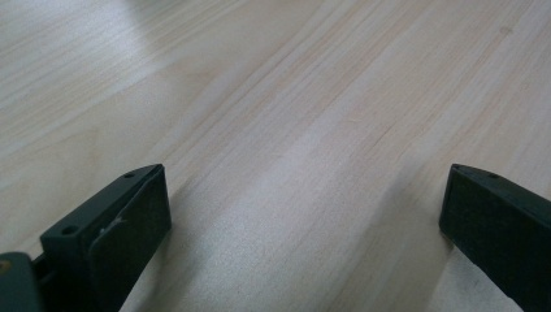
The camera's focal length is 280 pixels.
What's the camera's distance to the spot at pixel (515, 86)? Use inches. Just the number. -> 4.9
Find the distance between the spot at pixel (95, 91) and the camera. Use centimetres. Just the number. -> 12.4
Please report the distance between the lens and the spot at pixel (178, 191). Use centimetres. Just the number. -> 10.3
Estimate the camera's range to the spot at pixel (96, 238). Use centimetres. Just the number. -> 5.7
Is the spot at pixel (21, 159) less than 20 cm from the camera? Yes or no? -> Yes.
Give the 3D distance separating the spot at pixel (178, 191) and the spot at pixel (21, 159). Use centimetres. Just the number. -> 6.5
